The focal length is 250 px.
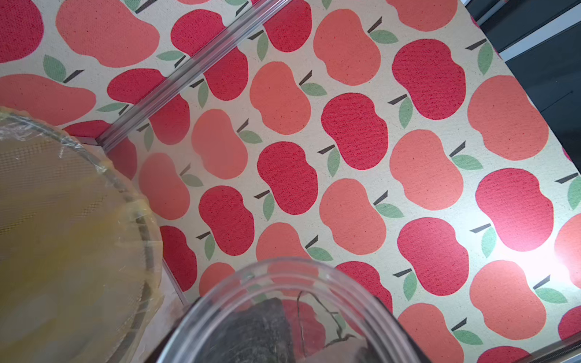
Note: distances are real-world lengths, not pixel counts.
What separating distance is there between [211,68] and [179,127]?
179mm

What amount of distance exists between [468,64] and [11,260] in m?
0.85

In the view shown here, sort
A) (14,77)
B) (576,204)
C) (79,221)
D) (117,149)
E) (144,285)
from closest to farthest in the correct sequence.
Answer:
(144,285) < (79,221) < (14,77) < (576,204) < (117,149)

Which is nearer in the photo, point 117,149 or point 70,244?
point 70,244

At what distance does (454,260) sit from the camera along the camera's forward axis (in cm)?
60.1

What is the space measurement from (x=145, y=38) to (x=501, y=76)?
2.610ft

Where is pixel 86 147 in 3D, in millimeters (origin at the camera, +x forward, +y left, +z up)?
(271, 229, 36)

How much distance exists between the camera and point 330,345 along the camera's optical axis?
0.09 metres

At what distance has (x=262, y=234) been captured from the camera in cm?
66.5

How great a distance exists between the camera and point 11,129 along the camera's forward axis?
217mm

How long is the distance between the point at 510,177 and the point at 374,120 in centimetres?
32.4

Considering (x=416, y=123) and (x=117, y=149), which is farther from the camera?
(x=117, y=149)

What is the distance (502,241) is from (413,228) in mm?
195

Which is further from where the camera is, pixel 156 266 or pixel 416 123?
pixel 416 123

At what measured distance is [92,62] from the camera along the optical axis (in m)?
0.48

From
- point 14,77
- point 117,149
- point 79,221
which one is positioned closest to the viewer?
point 79,221

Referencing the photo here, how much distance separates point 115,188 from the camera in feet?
0.93

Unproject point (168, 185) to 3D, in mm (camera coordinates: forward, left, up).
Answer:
(699, 349, -9)

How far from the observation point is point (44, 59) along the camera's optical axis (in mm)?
420

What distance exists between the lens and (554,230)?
0.57 m

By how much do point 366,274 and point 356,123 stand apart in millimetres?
356

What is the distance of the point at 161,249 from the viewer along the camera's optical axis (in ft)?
0.93

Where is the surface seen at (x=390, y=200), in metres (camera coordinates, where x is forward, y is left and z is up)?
(0.611, -0.245, -0.042)
